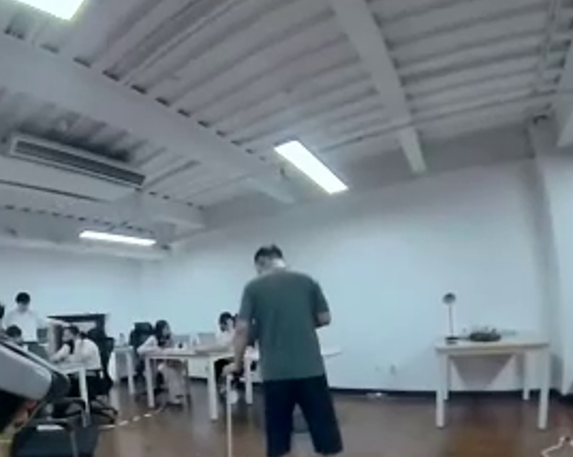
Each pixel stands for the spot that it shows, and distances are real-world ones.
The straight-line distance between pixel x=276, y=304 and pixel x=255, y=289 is sixteen centimetres.
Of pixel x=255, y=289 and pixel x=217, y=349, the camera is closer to pixel x=255, y=289.
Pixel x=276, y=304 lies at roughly one hundred eighty-three centimetres from the camera.
